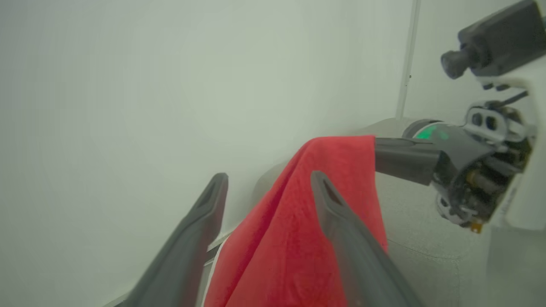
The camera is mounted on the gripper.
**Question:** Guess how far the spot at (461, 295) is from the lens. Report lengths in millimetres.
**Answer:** 326 millimetres

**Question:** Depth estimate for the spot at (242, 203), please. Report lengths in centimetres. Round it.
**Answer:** 83 centimetres

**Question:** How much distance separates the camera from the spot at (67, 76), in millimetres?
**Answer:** 389 millimetres

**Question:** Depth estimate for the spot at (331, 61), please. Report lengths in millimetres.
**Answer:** 929 millimetres

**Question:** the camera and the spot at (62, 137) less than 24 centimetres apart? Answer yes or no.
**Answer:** No

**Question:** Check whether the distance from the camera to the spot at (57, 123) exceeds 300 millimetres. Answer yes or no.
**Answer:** Yes

